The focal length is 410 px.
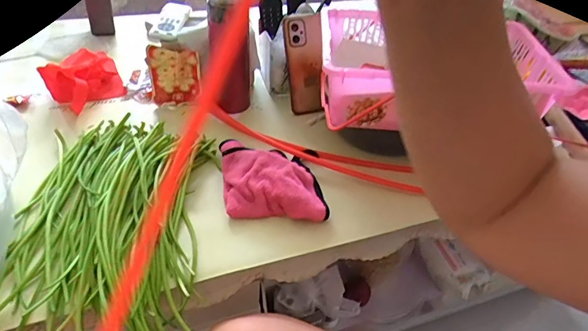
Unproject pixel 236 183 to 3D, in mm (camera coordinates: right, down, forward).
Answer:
(-79, 25, 567)

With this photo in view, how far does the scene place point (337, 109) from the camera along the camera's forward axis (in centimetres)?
58.2

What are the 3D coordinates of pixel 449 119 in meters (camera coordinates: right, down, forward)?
(0.099, -0.029, 0.263)

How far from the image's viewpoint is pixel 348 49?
27.61 inches

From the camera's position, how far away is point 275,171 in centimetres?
56.8

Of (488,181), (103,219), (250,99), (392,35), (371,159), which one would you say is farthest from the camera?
(250,99)

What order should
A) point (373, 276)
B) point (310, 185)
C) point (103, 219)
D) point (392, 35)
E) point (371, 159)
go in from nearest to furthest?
point (392, 35) < point (103, 219) < point (310, 185) < point (371, 159) < point (373, 276)

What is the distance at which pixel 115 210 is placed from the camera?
518 millimetres

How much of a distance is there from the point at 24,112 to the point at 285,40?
1.515ft

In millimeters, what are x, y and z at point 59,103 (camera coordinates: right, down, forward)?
(-407, -108, 717)

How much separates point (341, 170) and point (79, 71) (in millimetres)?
474

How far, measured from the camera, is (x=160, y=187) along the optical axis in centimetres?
53.9

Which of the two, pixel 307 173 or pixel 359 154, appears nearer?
pixel 307 173

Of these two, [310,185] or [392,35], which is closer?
[392,35]

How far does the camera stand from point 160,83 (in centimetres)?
72.6

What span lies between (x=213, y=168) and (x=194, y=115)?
0.486ft

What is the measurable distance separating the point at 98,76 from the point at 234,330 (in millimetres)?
527

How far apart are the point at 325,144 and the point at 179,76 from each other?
28.3 cm

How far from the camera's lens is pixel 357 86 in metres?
0.563

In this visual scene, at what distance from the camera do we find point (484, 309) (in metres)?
0.950

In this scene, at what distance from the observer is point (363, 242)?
1.829 feet

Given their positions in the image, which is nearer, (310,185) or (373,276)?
(310,185)

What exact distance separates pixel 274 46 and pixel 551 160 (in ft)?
1.707
